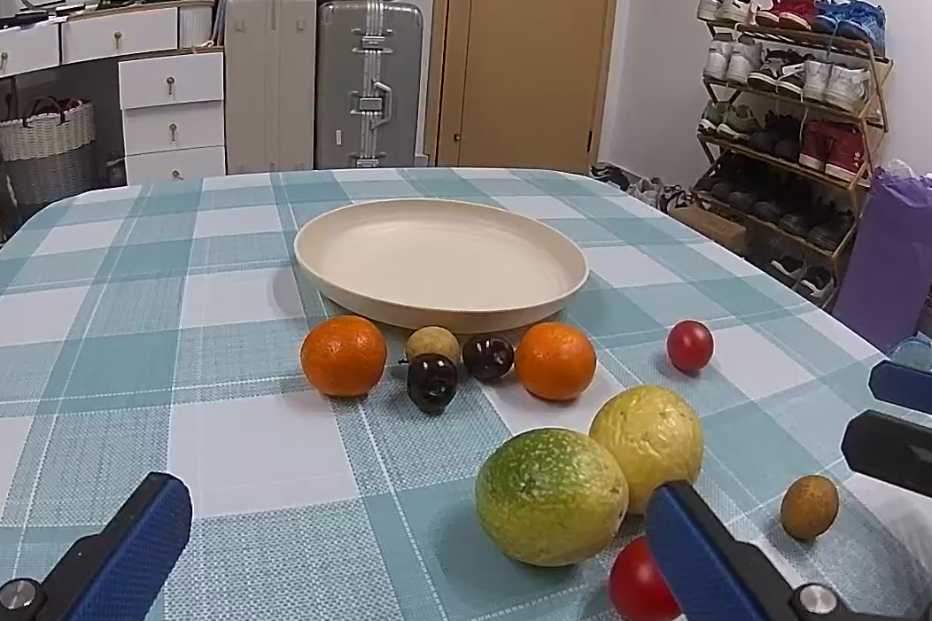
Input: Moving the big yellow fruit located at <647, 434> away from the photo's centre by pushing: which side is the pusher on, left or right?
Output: left
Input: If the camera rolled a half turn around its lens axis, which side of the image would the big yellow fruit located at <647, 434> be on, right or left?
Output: left
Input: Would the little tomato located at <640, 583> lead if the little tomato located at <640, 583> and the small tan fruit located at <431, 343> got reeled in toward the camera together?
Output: yes
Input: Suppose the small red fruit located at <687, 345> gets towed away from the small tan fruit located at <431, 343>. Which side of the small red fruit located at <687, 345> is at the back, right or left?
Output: left
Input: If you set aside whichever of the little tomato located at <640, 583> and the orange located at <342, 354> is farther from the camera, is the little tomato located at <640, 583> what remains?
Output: yes
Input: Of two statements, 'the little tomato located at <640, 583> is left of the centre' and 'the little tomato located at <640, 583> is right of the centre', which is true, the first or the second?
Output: the second
